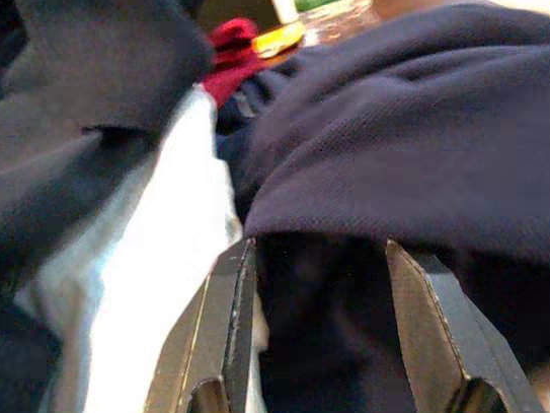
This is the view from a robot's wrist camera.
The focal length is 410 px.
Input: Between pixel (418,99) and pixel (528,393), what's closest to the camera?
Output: pixel (528,393)
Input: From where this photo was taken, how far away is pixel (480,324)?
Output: around 7.6 cm
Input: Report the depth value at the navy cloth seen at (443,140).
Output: around 10.6 cm
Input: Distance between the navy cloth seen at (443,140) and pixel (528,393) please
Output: around 6.2 cm
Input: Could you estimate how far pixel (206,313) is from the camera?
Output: around 8.0 cm
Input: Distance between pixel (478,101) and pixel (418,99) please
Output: around 1.5 cm
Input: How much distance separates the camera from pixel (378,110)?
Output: around 11.2 cm
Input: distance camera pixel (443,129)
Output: around 10.6 cm
